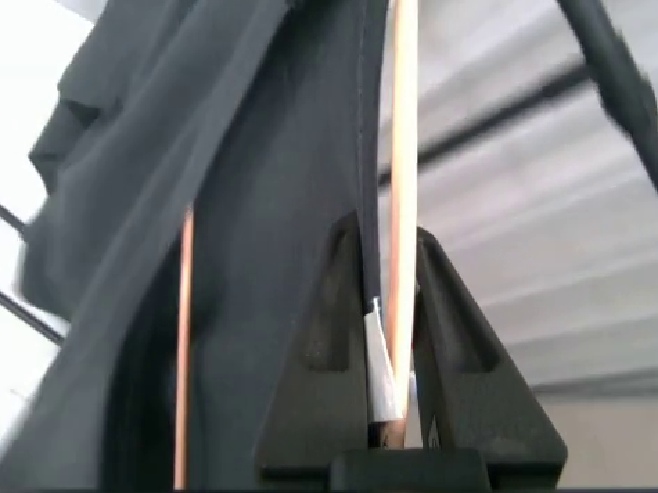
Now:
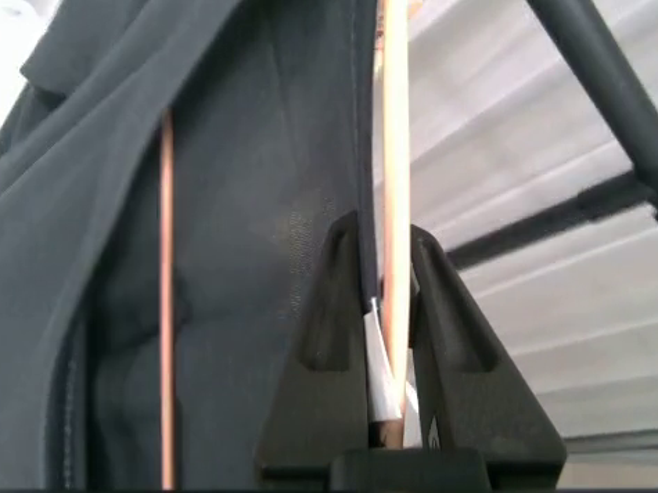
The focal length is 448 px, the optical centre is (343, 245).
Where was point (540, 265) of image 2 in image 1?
[512, 216]
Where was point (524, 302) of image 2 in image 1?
[495, 253]
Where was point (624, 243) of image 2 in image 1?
[586, 195]
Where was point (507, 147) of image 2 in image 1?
[486, 101]
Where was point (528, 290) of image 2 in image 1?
[500, 241]
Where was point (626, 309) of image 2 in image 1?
[586, 259]
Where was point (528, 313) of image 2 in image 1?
[499, 264]
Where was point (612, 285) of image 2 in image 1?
[575, 236]
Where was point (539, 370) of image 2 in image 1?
[507, 321]
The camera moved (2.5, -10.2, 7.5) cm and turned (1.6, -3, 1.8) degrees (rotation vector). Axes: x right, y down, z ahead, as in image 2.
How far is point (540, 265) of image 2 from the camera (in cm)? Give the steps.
In image 1: (512, 216)
Lens distortion: small
Corrected for the turn = (512, 216) rotated by (-1.6, 3, -1.8) degrees = (538, 222)
Parallax in y = 222 - 265 = -43 px
Pixels from centre = 222 - 245 = -23 px
Depth = (focal length * move down - pixels from centre * move ahead) / parallax = (448 * (-10.2) - (-23) * 7.5) / (-43) = (-4569.6 - (-172.5)) / (-43) = -4397.1 / (-43) = 102.3 cm
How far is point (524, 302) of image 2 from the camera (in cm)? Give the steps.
In image 1: (495, 253)
Lens distortion: small
Corrected for the turn = (495, 253) rotated by (-1.6, 3, -1.8) degrees = (522, 261)
Parallax in y = 261 - 302 = -41 px
Pixels from centre = 261 - 245 = 16 px
Depth = (focal length * move down - pixels from centre * move ahead) / parallax = (448 * (-10.2) - 16 * 7.5) / (-41) = (-4569.6 - 120) / (-41) = -4689.6 / (-41) = 114.4 cm
